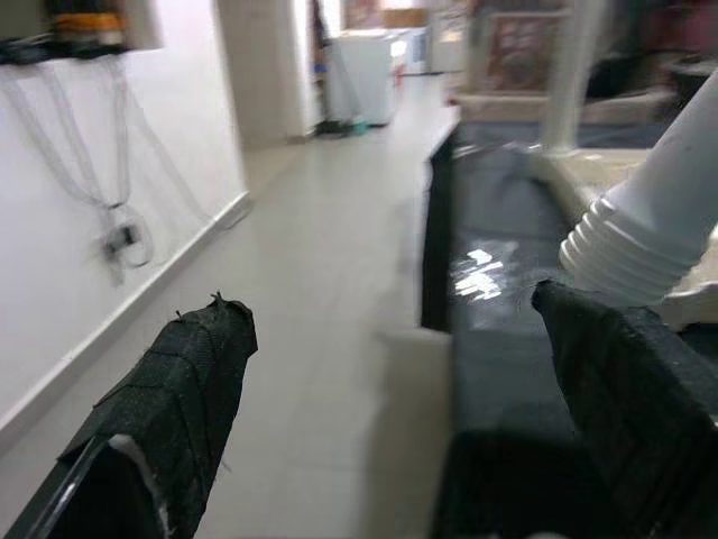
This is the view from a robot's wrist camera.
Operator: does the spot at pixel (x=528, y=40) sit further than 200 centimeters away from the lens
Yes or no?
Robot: no
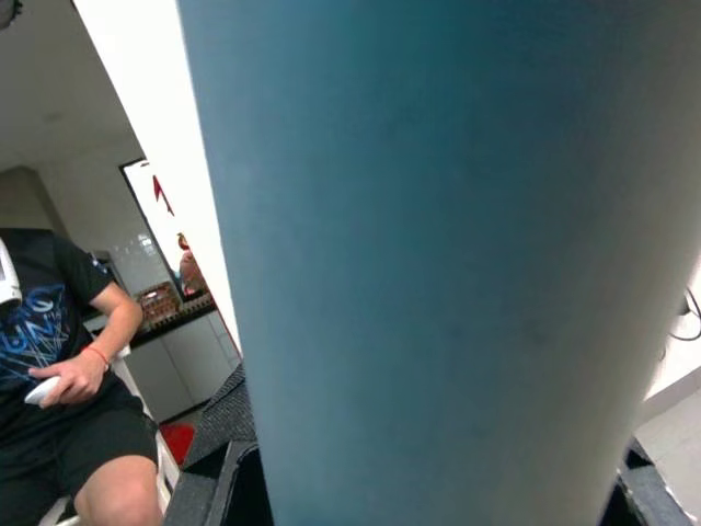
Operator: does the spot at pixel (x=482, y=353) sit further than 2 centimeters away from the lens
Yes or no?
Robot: yes
